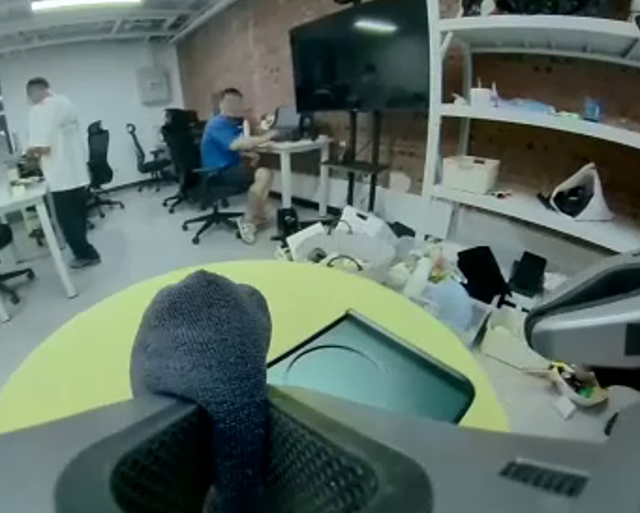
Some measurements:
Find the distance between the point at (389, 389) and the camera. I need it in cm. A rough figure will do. 22 cm.
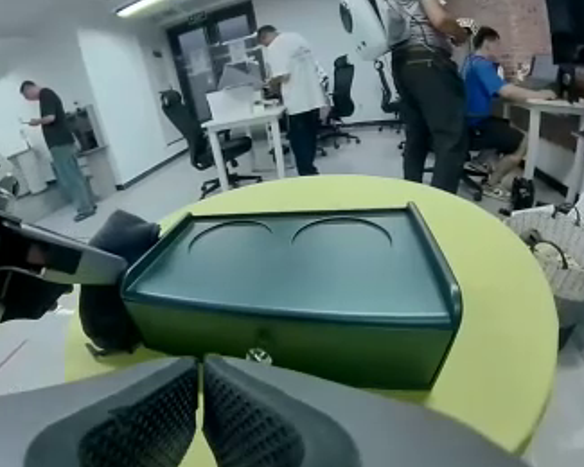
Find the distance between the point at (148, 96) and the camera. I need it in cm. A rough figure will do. 399 cm.
